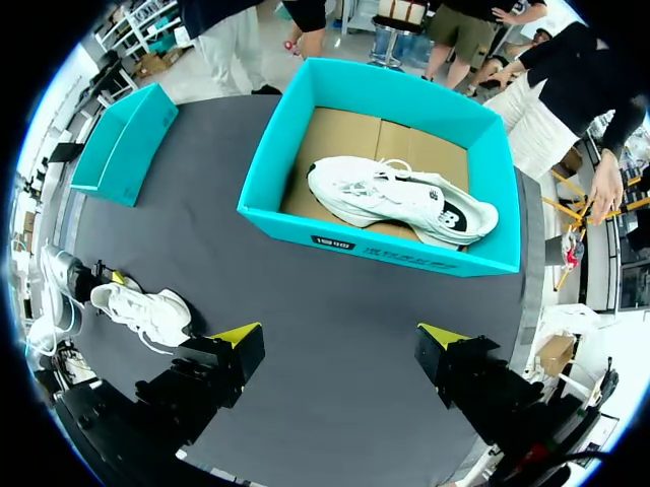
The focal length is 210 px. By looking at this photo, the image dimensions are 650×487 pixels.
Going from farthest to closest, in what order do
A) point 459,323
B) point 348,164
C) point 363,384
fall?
point 459,323, point 363,384, point 348,164

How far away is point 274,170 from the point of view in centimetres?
27.9

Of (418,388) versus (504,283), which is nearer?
(418,388)

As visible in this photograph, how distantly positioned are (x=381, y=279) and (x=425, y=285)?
8.1 centimetres

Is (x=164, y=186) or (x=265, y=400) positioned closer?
(x=265, y=400)

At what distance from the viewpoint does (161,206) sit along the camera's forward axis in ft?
1.120

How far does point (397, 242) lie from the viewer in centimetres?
21.4

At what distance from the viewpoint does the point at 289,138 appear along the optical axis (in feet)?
0.990

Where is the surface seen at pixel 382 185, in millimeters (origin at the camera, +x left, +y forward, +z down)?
(-55, 270, -85)

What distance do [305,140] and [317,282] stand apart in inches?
10.50

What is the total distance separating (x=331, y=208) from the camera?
0.328 metres

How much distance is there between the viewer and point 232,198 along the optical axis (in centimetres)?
35.1

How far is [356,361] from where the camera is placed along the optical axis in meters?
0.326

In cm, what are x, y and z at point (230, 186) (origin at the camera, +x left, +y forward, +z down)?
(21.1, 35.4, -12.1)

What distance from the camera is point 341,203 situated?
307 millimetres

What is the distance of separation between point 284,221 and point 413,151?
310 millimetres

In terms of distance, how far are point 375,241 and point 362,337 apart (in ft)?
0.619

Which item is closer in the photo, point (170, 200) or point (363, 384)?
point (363, 384)

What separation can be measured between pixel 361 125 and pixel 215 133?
0.324 m

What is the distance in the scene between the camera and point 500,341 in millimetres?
343

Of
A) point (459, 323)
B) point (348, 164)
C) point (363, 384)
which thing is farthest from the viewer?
point (459, 323)

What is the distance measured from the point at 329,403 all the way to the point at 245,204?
351mm

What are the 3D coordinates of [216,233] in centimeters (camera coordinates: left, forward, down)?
(22.6, 34.1, -2.9)
